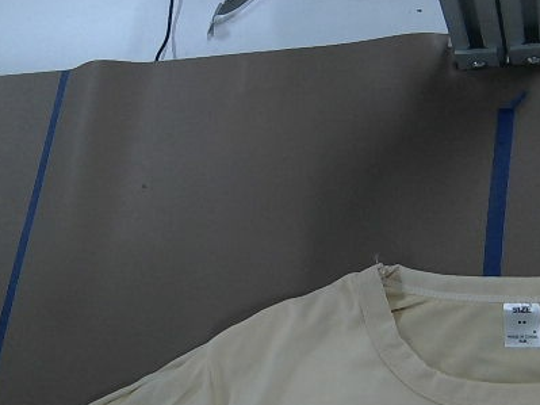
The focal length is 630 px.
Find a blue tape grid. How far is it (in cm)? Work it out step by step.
Location: (496, 226)
Opposite edges: (488, 276), (512, 101)
Size in the image = √((512 − 488)² + (276 − 101)²) = 177 px
Actual size ≈ 11.5 cm
Distance = focal length × actual size / size in the image = 630 × 11.5 / 177 = 40.9 cm
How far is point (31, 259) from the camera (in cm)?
55.4
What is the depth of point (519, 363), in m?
0.362
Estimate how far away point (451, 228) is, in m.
0.400
